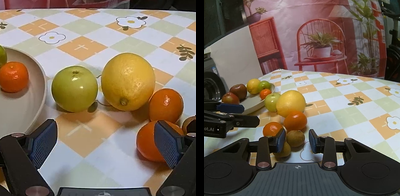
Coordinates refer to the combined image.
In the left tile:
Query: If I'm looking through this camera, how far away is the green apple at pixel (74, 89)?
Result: About 21.8 cm from the camera.
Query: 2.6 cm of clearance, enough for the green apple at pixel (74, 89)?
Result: no
